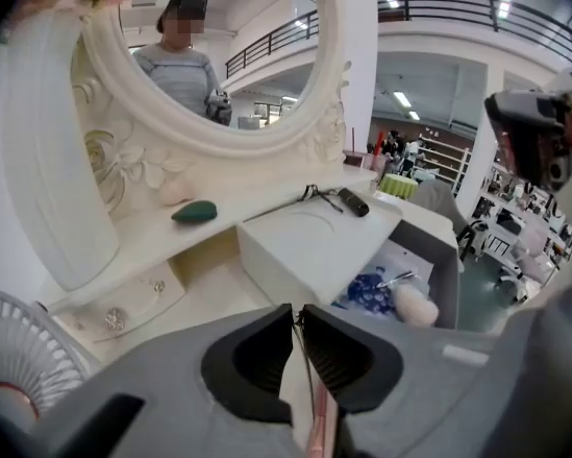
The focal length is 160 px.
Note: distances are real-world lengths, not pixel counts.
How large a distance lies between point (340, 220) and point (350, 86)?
49.7 cm

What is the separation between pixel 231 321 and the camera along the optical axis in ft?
0.26

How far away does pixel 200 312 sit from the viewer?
6.96 inches

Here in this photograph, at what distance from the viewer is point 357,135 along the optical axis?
55.1 centimetres

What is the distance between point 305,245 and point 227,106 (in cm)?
73.8

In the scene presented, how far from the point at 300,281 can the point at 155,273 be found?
0.17 m

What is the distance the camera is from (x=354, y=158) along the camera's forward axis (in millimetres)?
515

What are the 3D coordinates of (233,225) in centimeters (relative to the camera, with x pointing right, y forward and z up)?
(-6.6, 19.5, 0.4)

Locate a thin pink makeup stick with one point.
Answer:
(319, 423)

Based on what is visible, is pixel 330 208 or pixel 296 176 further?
pixel 296 176

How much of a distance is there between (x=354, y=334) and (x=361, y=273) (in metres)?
0.17

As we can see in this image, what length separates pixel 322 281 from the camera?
0.13m

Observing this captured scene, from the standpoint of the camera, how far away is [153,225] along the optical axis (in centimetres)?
17.3

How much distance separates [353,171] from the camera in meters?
0.45

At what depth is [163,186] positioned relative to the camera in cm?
21.0

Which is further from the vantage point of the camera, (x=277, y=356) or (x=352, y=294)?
(x=352, y=294)

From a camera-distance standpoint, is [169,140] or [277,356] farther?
[169,140]

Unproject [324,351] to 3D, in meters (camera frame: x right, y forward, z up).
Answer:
(0.022, 0.078, -0.073)
